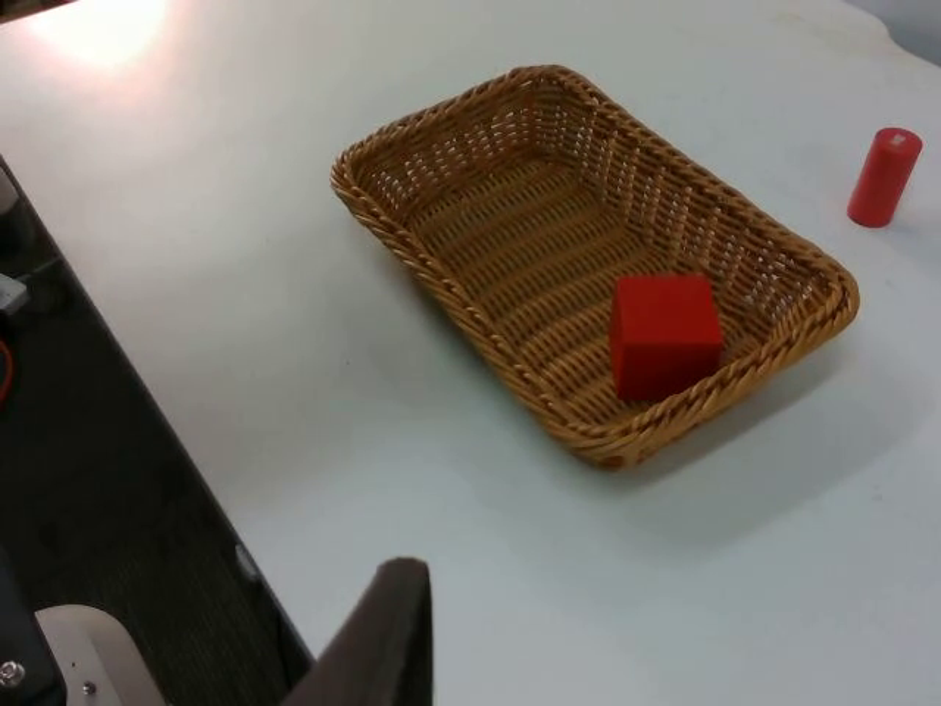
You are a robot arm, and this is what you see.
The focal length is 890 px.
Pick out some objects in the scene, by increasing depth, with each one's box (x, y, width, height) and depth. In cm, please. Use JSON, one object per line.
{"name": "red cube", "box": [610, 275, 112, 127], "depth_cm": 45.6}
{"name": "red cylinder", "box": [847, 128, 75, 100], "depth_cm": 57.1}
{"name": "brown wicker basket", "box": [331, 66, 528, 402], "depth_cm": 61.1}

